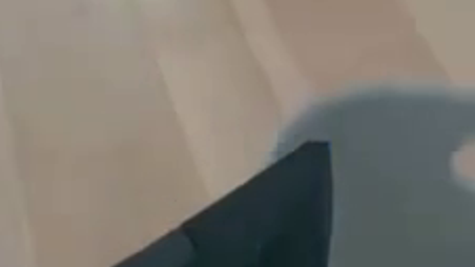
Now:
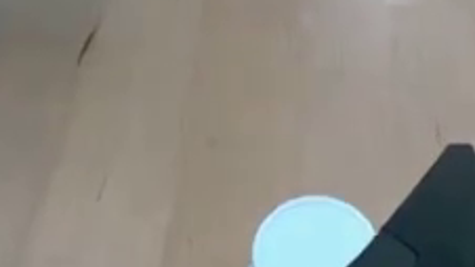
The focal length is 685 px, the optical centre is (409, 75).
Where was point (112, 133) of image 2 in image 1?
out of view
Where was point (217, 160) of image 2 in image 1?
out of view
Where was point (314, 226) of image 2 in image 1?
out of view
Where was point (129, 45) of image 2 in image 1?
out of view
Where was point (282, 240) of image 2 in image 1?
out of view
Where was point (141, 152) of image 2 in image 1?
out of view
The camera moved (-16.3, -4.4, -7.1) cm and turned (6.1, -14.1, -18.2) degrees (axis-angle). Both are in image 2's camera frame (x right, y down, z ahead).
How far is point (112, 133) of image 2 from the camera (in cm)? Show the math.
Match in image 1: out of view, so can't triangulate
Estimated depth ~ 28.7 cm
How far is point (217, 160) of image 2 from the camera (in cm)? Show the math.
Match in image 1: out of view, so can't triangulate
Estimated depth ~ 28.7 cm
